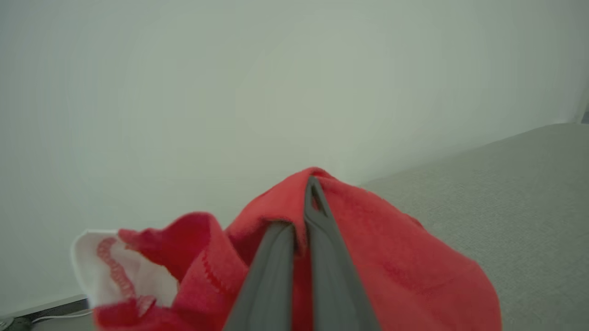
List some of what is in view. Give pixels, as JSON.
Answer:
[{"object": "pale wall", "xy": [230, 92]}]

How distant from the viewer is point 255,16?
1.221 feet
